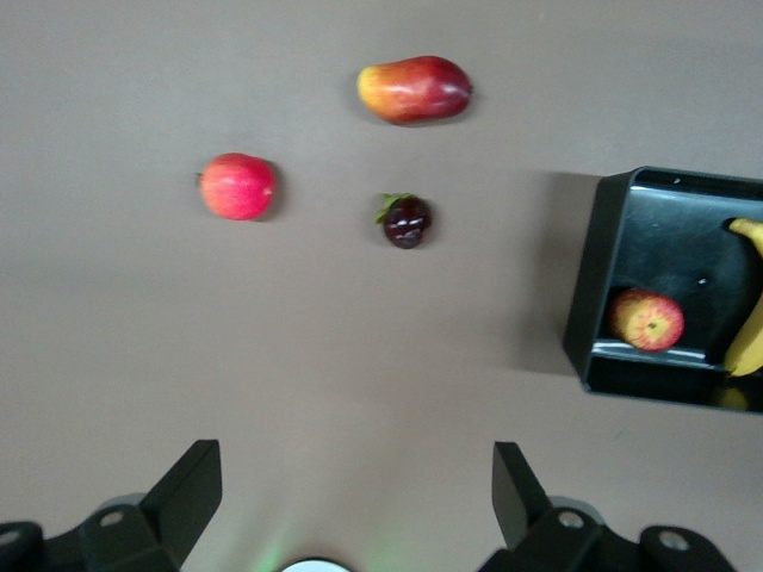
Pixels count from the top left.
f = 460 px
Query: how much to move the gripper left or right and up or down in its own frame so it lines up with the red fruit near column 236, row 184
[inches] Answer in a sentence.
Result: Aligning the claw with the red fruit near column 236, row 184 in the gripper's frame takes 5.9 inches to the left and 5.8 inches up.
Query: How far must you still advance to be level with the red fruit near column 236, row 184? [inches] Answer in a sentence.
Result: Ignoring sideways offset, the red fruit near column 236, row 184 is ahead of the fingertips along the gripper's pointing direction by 13.7 inches.
